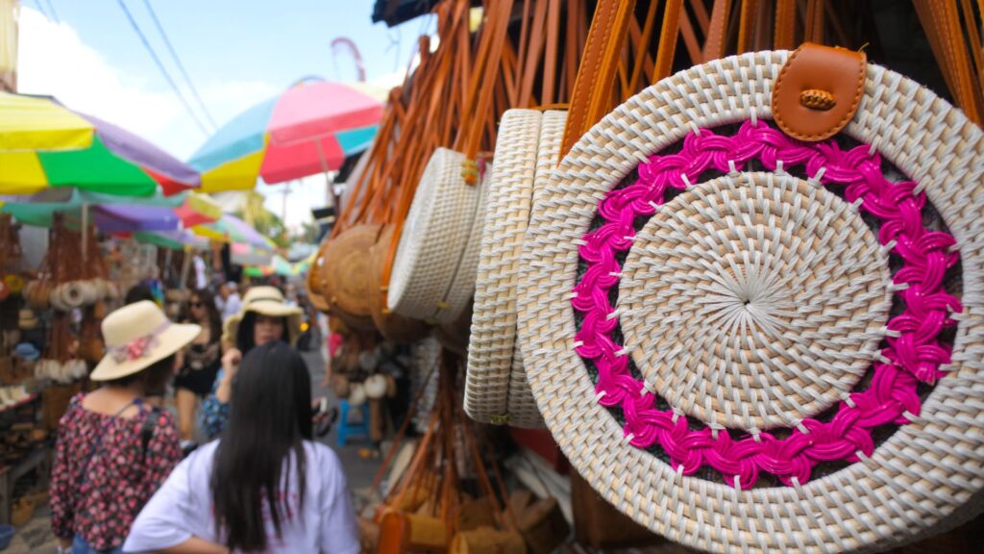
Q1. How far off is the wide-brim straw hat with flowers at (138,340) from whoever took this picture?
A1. 236.4 centimeters

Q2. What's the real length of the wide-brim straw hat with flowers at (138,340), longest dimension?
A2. 38.0 centimeters

